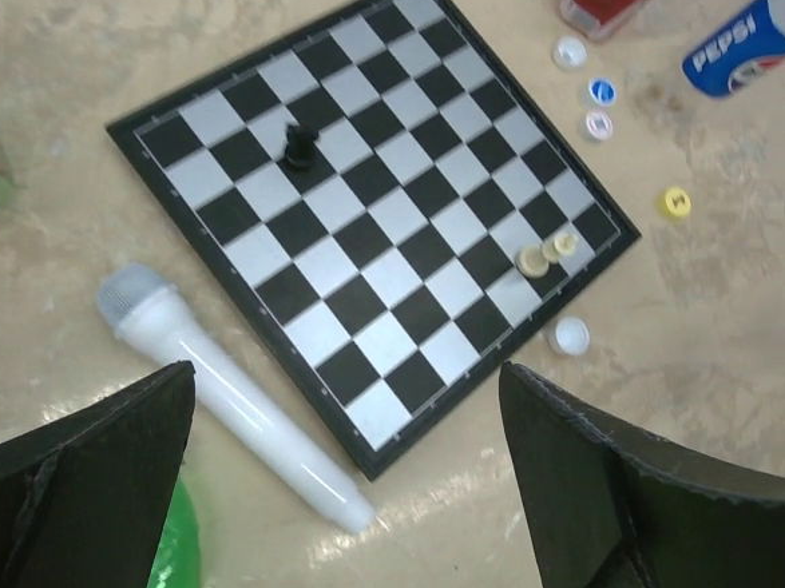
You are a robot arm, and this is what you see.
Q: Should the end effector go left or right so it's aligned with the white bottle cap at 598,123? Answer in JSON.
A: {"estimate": "right"}
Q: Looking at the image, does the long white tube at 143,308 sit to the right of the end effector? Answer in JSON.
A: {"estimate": false}
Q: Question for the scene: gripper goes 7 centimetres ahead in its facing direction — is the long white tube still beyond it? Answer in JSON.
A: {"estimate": true}
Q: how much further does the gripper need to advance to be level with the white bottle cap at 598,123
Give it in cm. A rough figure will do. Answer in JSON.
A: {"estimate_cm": 36}
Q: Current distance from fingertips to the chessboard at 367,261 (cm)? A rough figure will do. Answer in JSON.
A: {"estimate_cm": 25}
